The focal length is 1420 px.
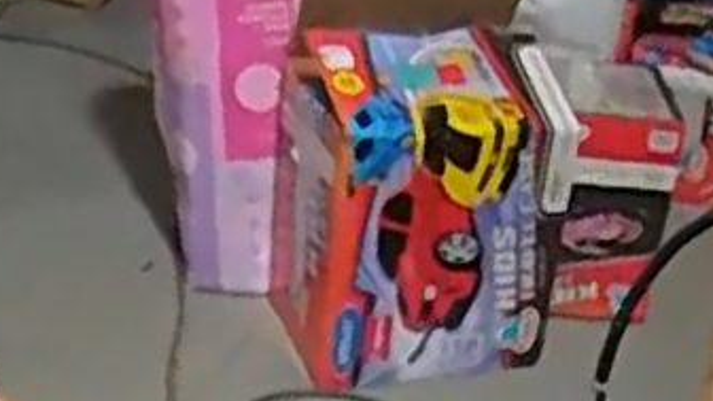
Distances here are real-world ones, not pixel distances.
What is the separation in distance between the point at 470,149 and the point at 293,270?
30.8 cm

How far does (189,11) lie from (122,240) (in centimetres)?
61.5

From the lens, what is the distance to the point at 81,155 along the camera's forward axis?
2.405m

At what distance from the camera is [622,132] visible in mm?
1915

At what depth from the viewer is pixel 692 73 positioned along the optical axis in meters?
2.374

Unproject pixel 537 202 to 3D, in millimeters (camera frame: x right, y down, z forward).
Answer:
(228, 3, 1778)

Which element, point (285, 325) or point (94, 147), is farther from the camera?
point (94, 147)

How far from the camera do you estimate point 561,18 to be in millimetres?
2065

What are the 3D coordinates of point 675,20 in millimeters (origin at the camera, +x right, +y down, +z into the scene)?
(565, -319, 2492)

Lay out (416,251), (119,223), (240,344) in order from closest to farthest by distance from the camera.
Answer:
(416,251) < (240,344) < (119,223)

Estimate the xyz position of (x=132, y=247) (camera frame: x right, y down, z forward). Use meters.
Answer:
(-0.365, 0.076, 2.332)

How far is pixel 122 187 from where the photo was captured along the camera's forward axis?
7.773ft

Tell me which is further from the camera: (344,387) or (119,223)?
(119,223)

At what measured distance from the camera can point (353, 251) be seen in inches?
67.63

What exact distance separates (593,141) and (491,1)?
0.258m

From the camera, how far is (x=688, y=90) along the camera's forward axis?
2.392 metres

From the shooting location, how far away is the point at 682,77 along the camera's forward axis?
2394mm

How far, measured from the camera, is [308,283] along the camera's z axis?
1822 mm

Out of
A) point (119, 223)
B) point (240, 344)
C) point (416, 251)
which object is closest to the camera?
point (416, 251)

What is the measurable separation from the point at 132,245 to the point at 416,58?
78.1cm

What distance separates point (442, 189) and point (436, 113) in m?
0.092

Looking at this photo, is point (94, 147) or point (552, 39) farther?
point (94, 147)

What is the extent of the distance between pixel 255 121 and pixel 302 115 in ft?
0.424
